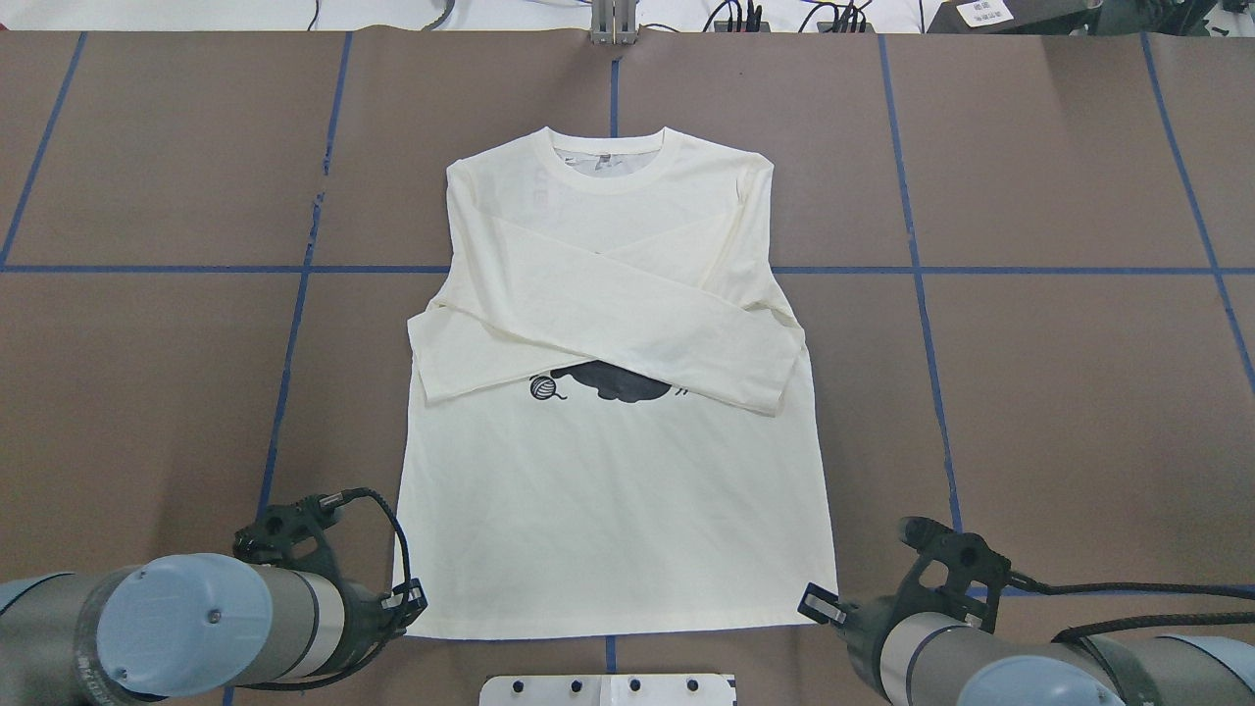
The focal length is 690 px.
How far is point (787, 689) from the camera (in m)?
0.728
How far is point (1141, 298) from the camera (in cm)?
89.7
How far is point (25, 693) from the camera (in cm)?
39.3
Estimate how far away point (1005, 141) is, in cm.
98.2
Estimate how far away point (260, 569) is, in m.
0.439
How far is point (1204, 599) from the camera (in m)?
0.763
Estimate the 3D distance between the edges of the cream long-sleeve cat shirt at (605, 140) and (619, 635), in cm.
64.4
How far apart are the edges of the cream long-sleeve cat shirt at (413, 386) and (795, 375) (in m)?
0.464
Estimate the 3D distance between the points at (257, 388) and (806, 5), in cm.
106.8
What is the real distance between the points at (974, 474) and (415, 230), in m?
0.770
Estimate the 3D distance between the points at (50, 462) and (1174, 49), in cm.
162.1
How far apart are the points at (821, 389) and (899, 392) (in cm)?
9.7
